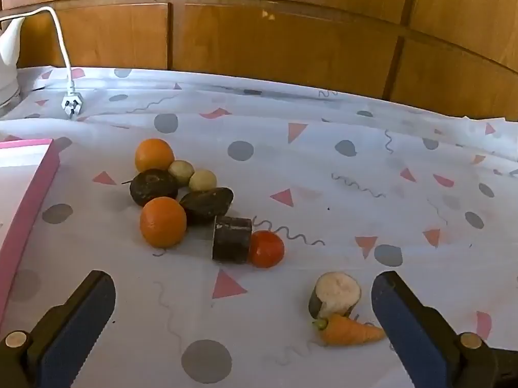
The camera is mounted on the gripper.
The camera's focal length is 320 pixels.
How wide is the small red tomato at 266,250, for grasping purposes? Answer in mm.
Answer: 26 mm.
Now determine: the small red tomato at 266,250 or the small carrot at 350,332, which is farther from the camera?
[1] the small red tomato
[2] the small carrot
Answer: 1
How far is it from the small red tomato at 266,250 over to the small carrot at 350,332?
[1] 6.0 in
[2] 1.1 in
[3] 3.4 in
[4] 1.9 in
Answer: 3
